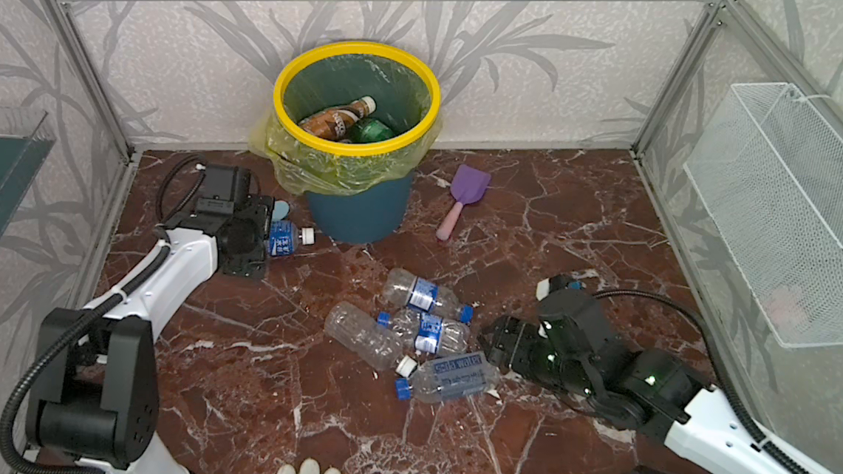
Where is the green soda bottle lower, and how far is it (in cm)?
(362, 131), 102.4 cm
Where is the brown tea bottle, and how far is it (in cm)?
(327, 125), 97.8 cm
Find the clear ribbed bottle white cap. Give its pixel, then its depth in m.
(380, 345), 0.877 m
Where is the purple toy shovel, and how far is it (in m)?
(470, 185), 1.167 m
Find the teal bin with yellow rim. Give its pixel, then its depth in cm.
(378, 217), 111.3 cm
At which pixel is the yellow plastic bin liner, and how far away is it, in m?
(312, 174), 0.881 m
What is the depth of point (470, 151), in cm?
123.7
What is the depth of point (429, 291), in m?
0.941
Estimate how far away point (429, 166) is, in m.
1.214
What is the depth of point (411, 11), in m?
1.032
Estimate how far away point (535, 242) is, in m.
1.081
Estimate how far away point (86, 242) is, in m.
1.128
